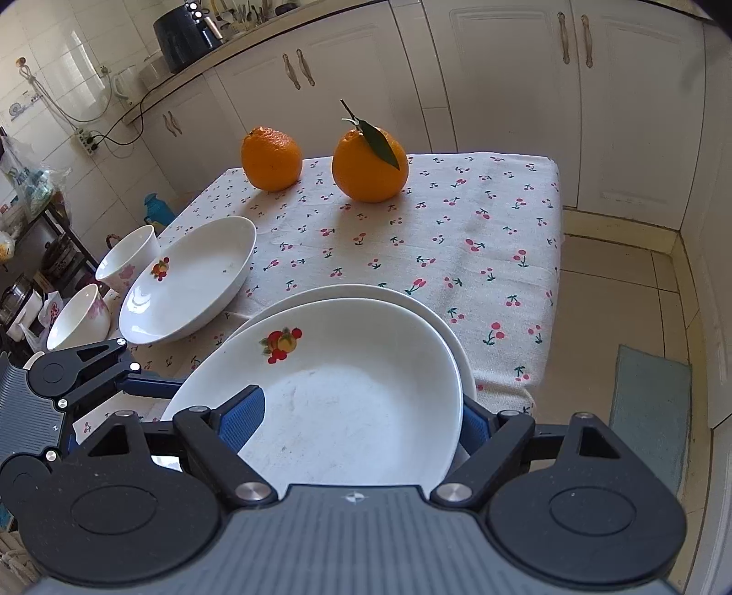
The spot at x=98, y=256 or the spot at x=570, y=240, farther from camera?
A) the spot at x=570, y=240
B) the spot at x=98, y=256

B)

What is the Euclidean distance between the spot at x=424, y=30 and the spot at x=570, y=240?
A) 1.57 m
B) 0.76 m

B)

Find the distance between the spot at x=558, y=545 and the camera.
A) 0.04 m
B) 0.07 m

A)

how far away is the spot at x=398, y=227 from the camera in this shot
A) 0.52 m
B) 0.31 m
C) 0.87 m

B)

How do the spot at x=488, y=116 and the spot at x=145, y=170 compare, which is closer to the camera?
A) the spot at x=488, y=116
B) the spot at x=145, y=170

A)

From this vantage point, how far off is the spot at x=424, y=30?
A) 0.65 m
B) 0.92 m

A)

